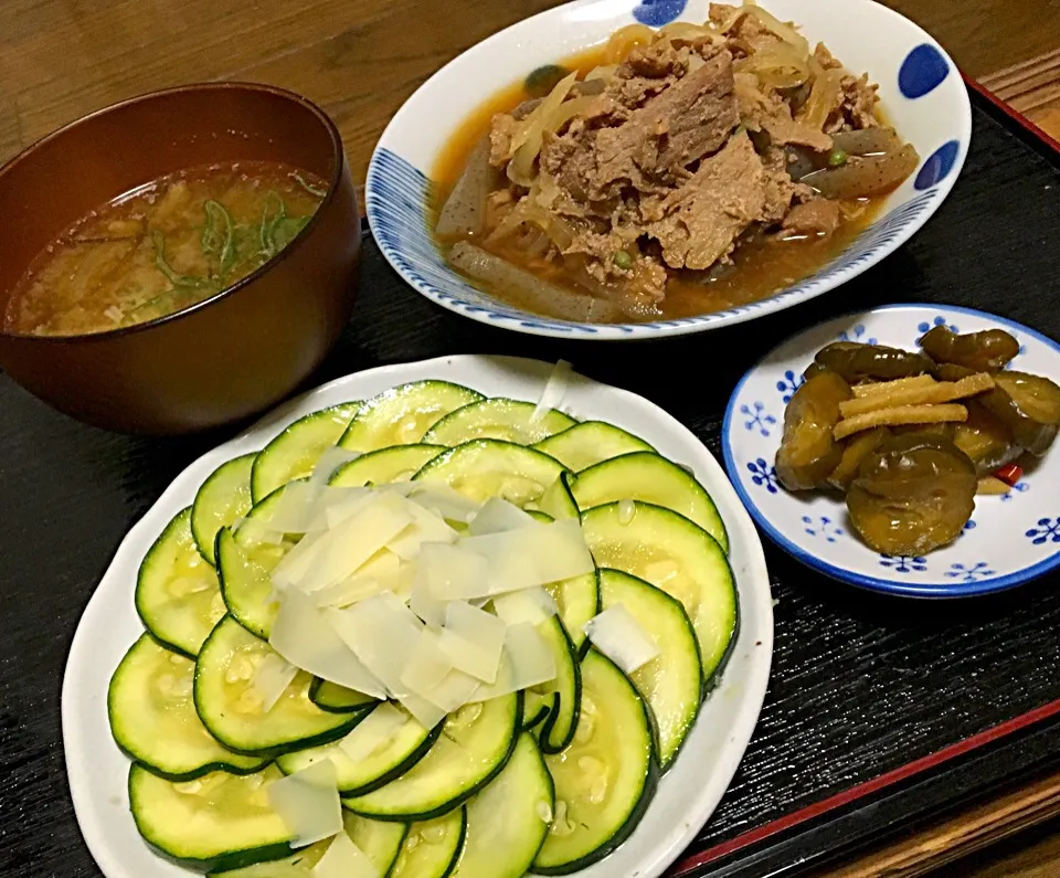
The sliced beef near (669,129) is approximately 2.9 centimeters in width.
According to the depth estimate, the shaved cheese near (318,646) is 40.3 centimeters from the camera.
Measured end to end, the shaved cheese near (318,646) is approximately 4.1 centimeters.
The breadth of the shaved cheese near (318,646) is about 2.0 centimeters.
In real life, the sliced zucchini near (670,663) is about 5.3 centimeters long.
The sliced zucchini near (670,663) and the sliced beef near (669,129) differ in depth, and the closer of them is the sliced zucchini.
